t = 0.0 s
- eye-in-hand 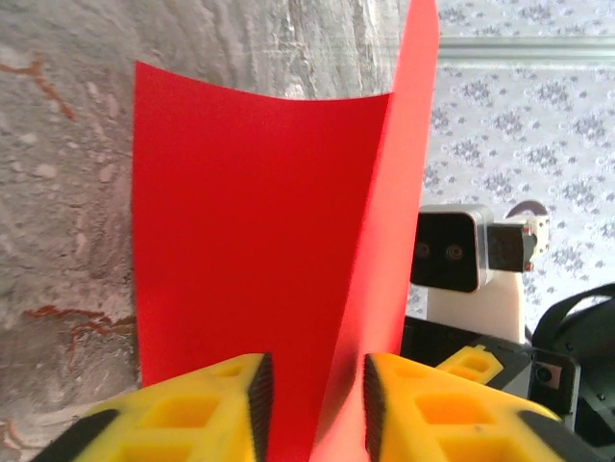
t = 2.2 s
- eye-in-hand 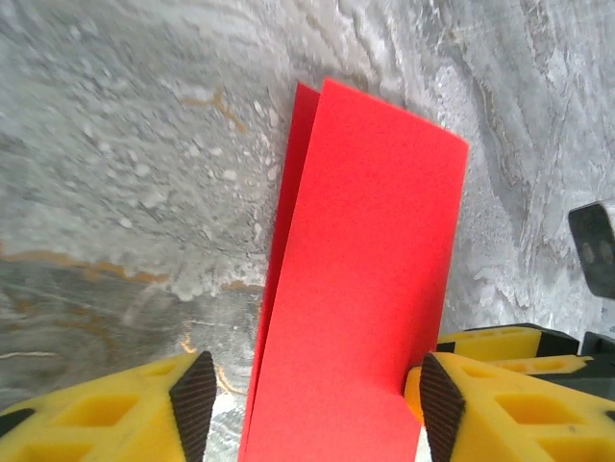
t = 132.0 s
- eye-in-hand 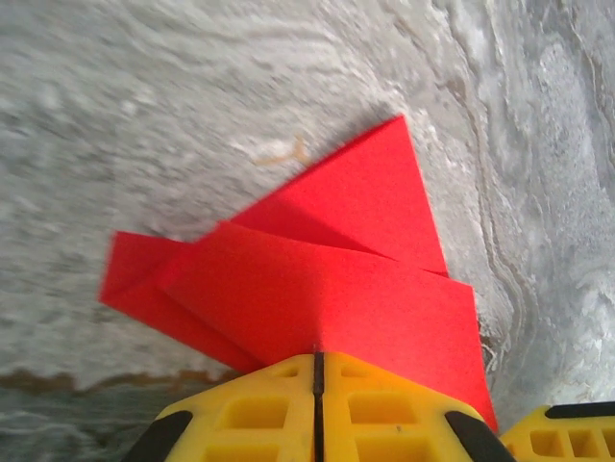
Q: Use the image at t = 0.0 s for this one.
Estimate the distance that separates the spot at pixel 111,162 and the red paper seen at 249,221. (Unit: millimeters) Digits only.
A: 40
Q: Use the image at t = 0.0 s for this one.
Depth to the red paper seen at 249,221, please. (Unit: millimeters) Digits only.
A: 113
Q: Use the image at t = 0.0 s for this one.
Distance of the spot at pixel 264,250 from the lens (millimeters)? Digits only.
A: 112
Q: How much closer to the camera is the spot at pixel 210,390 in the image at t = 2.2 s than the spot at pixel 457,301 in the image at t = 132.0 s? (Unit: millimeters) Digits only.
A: 32
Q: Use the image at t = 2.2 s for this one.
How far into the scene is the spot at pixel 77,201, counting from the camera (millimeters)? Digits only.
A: 83
